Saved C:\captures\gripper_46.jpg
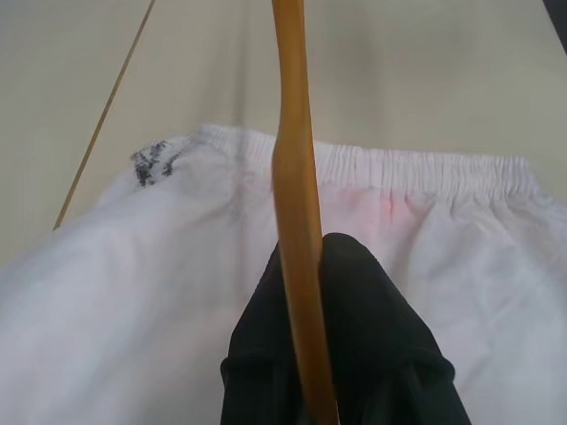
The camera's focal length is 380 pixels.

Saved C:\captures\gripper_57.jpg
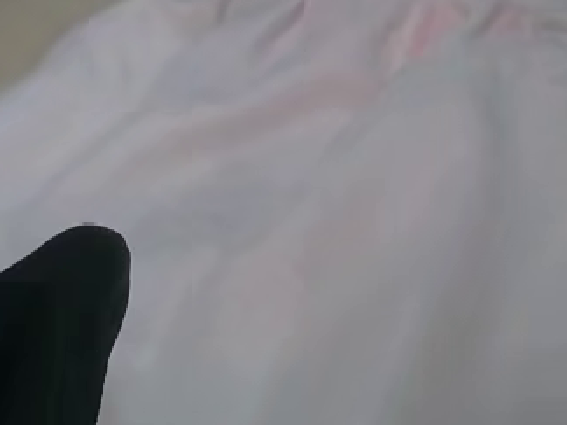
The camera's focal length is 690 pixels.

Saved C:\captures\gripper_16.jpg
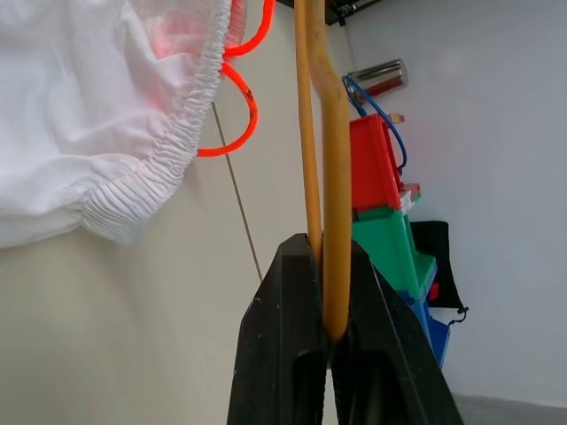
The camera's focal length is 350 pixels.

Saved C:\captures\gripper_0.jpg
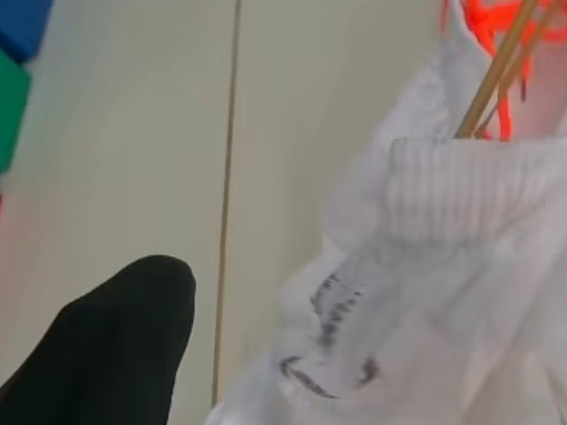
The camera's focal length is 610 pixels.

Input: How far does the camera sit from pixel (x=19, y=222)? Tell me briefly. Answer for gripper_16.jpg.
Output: Looks like 14.1cm.
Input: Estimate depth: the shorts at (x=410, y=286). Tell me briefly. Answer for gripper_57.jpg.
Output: Looks like 21.6cm.
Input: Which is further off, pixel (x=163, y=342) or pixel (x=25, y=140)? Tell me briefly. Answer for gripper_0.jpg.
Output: It's pixel (x=25, y=140).
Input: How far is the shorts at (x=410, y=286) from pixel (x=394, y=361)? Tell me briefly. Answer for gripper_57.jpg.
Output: They're about 2.6cm apart.
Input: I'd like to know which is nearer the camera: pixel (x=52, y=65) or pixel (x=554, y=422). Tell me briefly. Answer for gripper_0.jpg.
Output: Pixel (x=554, y=422) is nearer.
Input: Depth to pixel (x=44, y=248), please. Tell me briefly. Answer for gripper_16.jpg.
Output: Pixel (x=44, y=248) sits about 15.9cm away.
